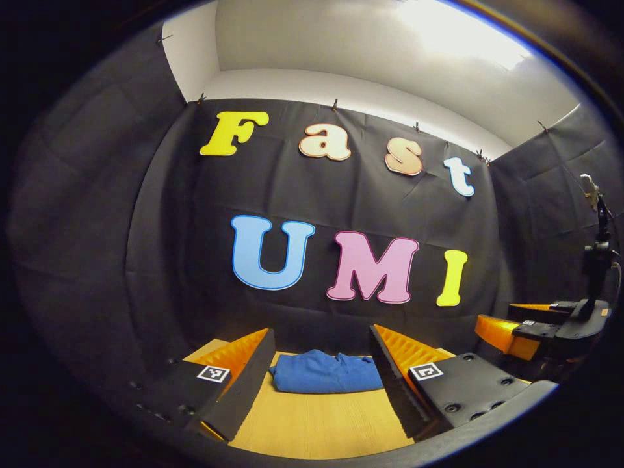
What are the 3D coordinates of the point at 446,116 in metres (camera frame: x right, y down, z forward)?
(0.852, -0.875, 0.913)

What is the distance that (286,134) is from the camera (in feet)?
2.76

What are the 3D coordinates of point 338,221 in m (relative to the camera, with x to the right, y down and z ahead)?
(0.102, -0.052, 0.783)

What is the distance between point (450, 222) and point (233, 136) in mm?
1090

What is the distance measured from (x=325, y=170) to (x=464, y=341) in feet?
3.79

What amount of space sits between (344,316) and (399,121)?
1.11m

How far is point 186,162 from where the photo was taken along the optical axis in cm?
80.7

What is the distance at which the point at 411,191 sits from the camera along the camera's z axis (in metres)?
0.80

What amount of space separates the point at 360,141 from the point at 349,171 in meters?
0.20

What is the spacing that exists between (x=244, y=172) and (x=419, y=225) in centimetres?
77.8

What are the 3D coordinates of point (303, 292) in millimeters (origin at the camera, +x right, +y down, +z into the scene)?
(-34, 248, 744)

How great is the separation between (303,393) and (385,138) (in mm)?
1185

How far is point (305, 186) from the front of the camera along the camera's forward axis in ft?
2.63

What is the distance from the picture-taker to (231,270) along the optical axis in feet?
2.49

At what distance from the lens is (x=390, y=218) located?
0.78m

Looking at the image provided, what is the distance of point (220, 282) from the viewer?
752 mm

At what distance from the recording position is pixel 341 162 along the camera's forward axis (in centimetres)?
82.1

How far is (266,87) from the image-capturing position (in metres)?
0.94
